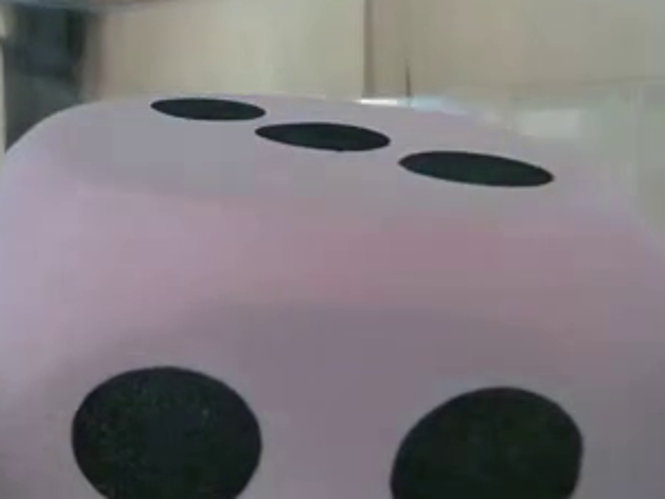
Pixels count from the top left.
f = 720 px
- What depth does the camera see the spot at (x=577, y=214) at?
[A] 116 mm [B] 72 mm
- B
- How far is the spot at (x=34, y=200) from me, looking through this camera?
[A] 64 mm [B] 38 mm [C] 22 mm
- A
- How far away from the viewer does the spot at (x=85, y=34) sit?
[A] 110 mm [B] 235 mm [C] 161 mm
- B
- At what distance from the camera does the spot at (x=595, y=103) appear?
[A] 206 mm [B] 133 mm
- A
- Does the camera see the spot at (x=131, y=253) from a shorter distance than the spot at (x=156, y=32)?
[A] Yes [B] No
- A
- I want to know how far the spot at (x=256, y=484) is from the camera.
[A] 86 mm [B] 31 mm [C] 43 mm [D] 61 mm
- D
